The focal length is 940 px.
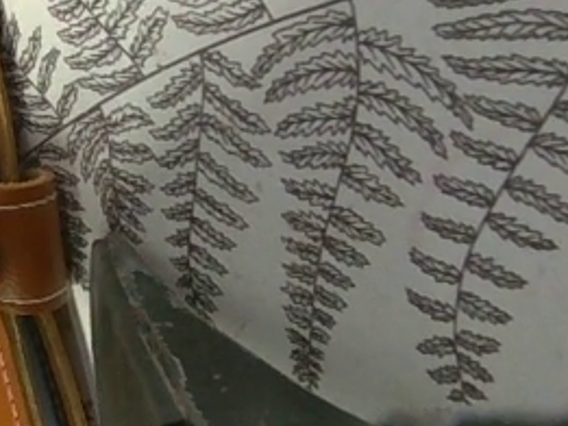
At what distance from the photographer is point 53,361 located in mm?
156

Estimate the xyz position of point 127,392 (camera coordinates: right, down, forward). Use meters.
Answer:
(-0.017, 0.019, 0.101)

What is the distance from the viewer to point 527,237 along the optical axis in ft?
0.359

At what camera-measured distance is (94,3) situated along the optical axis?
136 mm

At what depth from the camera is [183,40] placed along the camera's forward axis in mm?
128

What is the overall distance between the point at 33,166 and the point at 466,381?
0.255ft

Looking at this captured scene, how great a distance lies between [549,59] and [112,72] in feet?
0.207

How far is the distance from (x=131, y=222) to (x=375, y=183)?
0.145 ft

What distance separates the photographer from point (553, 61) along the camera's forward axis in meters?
0.102

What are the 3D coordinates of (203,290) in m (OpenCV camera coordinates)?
(-0.012, 0.011, 0.142)

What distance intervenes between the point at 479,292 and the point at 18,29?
82mm

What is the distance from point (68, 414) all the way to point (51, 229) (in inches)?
1.35

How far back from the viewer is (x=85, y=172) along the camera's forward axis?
0.490 feet

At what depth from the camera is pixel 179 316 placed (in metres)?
0.107

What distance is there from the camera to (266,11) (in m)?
0.119

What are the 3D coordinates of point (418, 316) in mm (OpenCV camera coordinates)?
(15, 12, 121)

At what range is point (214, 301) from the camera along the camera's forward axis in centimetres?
14.1

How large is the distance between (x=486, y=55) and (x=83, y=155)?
68mm
